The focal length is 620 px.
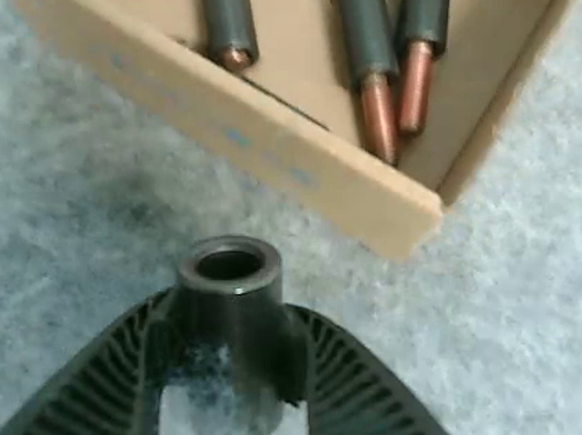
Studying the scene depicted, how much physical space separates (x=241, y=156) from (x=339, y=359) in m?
0.103

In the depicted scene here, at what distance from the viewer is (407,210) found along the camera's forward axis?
161 millimetres

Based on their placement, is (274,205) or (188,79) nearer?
(188,79)

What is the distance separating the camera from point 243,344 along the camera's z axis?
0.107m

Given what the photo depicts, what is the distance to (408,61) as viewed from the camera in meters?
0.211

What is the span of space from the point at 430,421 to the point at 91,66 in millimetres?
171

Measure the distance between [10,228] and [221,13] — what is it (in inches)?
3.92

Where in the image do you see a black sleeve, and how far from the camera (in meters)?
[227, 358], 0.108 meters

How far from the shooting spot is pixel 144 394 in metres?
0.098

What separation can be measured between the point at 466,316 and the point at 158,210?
10.4 centimetres

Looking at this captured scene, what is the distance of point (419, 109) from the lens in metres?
0.206

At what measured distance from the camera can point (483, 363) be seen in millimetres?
193

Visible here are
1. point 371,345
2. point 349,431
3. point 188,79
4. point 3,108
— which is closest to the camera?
point 349,431

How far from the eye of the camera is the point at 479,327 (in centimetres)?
19.6

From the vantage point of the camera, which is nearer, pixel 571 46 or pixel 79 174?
pixel 79 174

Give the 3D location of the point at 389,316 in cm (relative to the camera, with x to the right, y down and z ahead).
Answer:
(3.0, 3.1, 19.6)

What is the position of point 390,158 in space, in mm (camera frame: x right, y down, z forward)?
(32, -19, 203)

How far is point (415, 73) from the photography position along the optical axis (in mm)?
209
